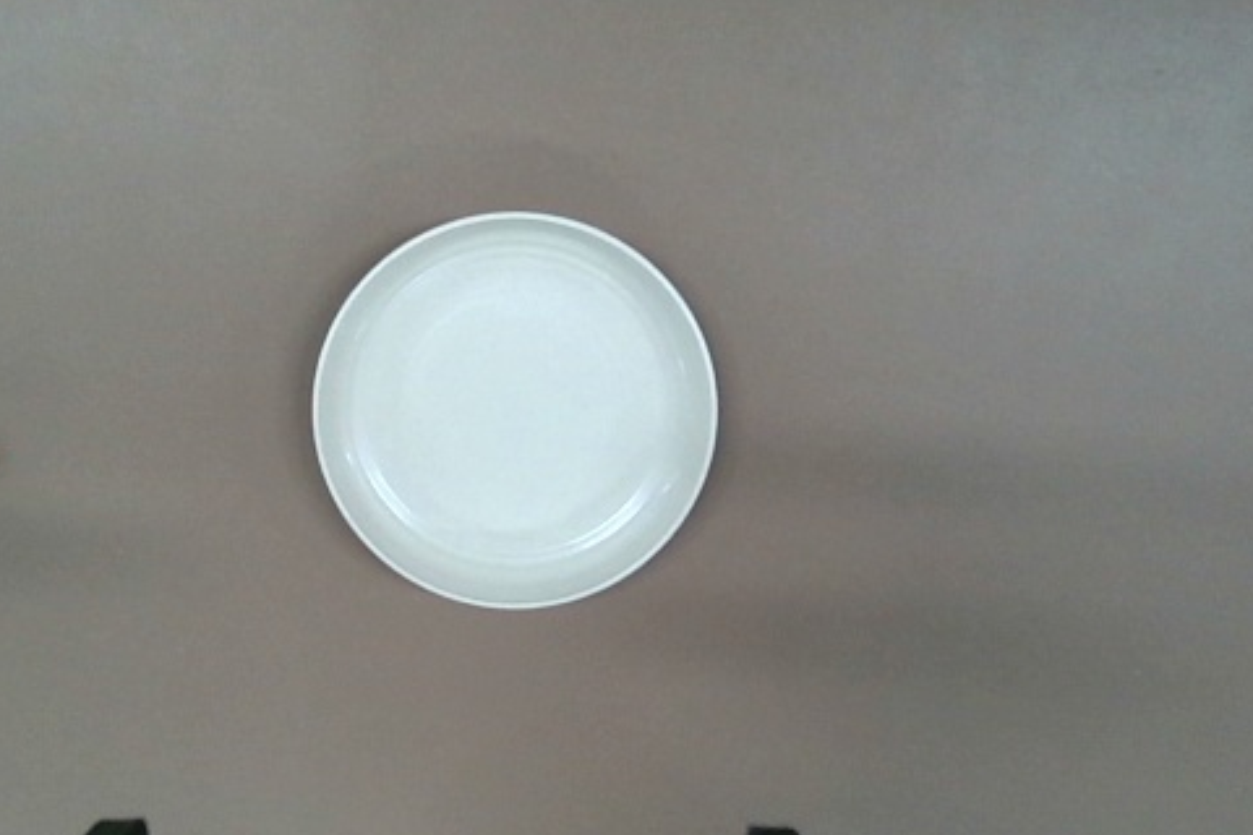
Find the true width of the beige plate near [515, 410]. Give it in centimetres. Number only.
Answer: 20.0
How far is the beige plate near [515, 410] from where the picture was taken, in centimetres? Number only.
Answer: 51.7
